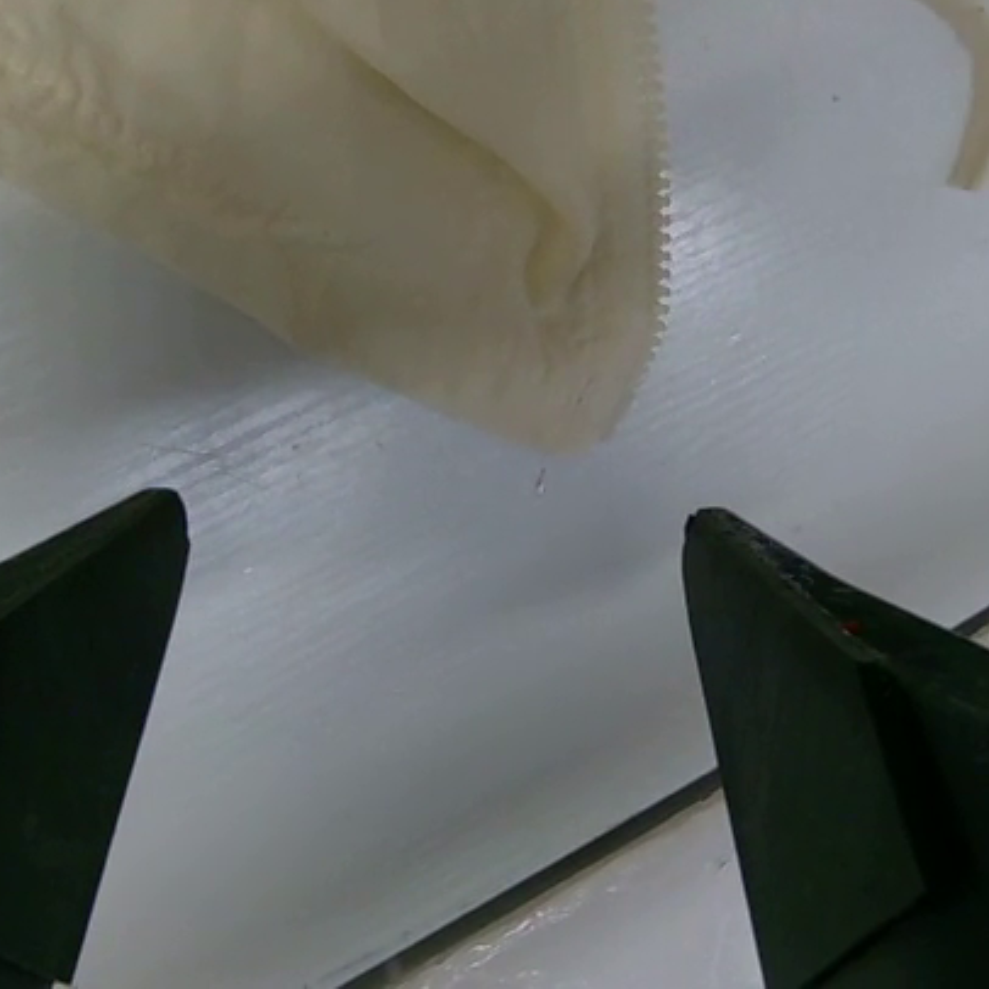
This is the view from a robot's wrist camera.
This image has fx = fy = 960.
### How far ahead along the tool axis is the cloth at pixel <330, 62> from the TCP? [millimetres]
about 66 millimetres

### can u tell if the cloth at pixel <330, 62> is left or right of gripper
left

